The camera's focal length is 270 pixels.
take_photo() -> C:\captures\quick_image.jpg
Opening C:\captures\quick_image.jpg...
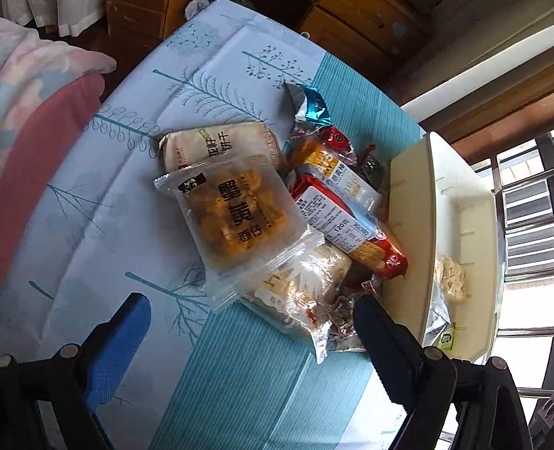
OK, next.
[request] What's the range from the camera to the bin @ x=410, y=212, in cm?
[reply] 30.6 cm
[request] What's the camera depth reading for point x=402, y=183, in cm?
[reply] 33.5 cm
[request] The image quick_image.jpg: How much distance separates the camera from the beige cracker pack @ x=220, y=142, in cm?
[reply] 25.5 cm
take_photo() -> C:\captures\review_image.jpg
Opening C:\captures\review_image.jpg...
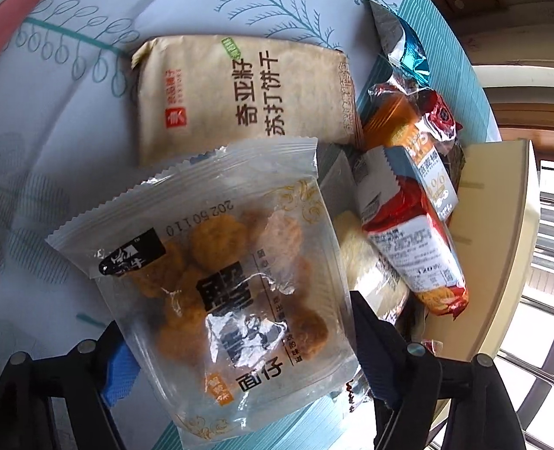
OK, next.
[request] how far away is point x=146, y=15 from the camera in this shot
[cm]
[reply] 9.3 cm
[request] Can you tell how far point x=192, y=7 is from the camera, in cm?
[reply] 10.3 cm
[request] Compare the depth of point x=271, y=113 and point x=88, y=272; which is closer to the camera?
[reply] point x=88, y=272
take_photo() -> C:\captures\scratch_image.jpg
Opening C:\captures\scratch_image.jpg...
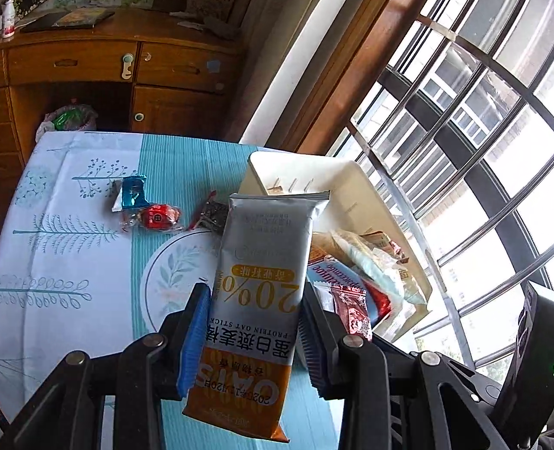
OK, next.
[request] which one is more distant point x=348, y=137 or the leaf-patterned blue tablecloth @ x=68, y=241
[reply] point x=348, y=137
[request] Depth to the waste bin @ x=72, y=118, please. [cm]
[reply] 86.9 cm
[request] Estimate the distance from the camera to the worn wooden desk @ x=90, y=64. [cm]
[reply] 56.2 cm
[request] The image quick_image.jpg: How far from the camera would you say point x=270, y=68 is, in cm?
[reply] 32.2 cm
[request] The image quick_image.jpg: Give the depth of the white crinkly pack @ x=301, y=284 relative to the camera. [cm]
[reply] 24.0 cm
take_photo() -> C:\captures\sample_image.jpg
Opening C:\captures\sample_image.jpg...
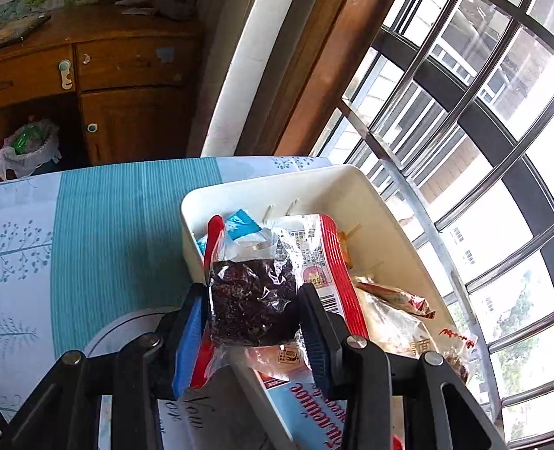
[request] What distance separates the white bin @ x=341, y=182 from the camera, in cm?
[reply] 35.7 cm
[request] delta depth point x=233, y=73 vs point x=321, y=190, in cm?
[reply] 10.1 cm
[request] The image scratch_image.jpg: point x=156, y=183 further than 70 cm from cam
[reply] no
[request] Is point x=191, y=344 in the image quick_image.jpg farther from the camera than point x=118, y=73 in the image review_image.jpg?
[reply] yes
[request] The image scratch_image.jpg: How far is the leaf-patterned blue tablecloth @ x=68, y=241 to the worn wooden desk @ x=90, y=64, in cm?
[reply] 67.7 cm
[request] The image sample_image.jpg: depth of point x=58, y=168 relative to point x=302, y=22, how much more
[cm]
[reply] 39.2 cm
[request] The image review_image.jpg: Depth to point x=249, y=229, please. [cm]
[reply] 8.5 cm
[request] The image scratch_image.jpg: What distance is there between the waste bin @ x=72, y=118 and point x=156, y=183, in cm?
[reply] 97.5 cm
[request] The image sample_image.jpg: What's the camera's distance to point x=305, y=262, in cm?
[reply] 12.2 cm
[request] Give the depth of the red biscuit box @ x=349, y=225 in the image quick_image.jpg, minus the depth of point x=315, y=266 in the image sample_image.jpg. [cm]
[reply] 12.5 cm
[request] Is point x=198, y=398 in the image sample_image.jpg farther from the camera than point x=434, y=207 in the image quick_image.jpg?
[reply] no
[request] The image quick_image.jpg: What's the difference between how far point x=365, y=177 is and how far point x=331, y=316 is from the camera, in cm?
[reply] 8.1 cm
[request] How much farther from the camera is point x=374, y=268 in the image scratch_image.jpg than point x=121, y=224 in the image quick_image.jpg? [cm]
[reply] 10.0 cm
